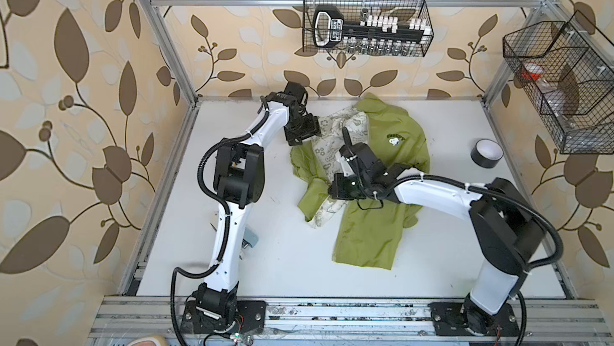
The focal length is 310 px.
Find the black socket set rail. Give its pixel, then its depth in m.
(367, 34), 0.858 m
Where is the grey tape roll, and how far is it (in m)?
(486, 153), 1.077 m
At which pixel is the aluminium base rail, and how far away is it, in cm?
(119, 317), 77.0 cm
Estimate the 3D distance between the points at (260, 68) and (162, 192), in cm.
54.2
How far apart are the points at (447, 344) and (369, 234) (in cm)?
30.0
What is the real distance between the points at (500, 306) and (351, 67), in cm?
82.5
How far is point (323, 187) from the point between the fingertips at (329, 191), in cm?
2.2
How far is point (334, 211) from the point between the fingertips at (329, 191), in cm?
7.0
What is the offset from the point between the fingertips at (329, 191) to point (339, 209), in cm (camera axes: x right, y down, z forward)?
3.1, 6.1, 3.5
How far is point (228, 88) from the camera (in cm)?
123.3
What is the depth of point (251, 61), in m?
1.133
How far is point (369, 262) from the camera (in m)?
0.809
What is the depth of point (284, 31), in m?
1.027
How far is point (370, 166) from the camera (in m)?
0.715
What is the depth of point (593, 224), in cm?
79.3
